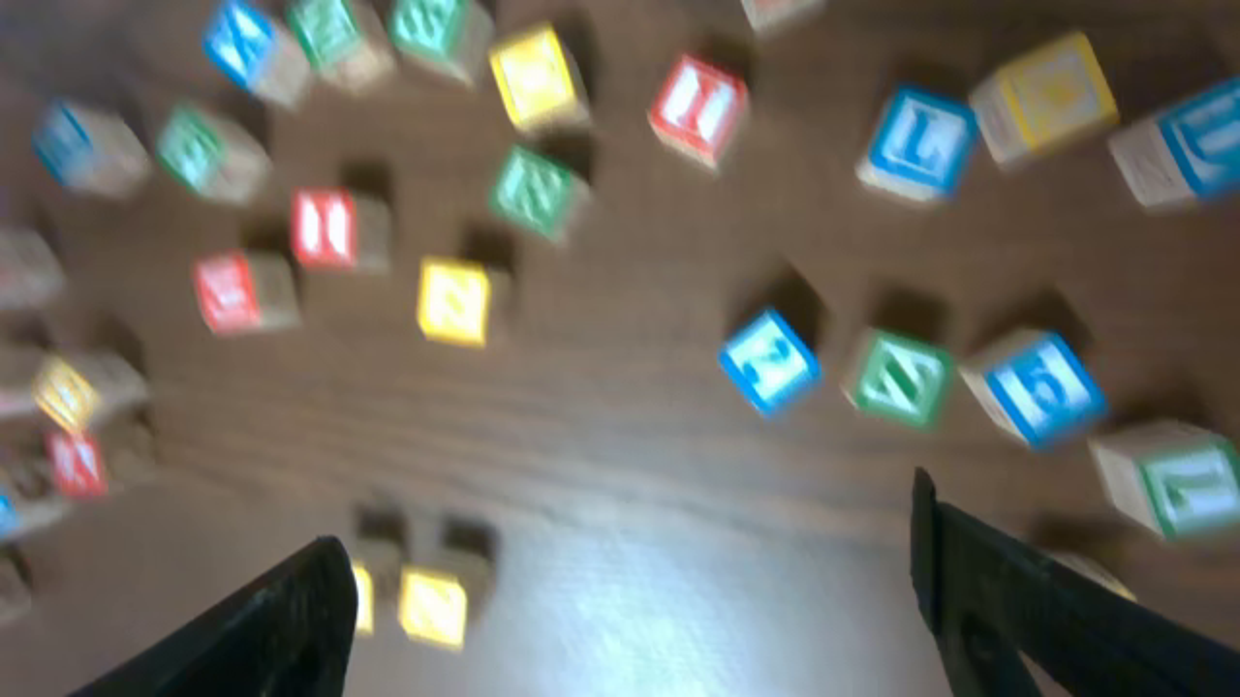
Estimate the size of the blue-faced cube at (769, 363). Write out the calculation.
Actual size: about 3.3 cm
Edges: (742, 330), (796, 396)
Apparent size = sqrt((796 - 742)^2 + (396 - 330)^2) = 85 px
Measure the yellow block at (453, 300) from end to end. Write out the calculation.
Actual size: about 3.5 cm
Edges: (449, 342), (458, 263)
Apparent size = sqrt((458 - 449)^2 + (342 - 263)^2) = 80 px
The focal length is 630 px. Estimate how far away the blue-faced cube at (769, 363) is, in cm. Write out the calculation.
Distance = focal length * actual size / apparent size = 630 * 3.3 / 85 = 24.5 cm
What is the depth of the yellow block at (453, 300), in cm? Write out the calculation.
Distance = focal length * actual size / apparent size = 630 * 3.5 / 80 = 27.6 cm
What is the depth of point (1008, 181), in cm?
25.1
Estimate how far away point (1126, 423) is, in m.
0.250
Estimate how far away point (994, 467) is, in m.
0.262
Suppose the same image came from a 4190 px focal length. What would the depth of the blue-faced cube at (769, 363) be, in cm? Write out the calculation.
Distance = focal length * actual size / apparent size = 4190 * 3.3 / 85 = 162.7 cm
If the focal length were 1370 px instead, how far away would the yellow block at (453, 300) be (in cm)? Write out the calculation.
Distance = focal length * actual size / apparent size = 1370 * 3.5 / 80 = 59.9 cm
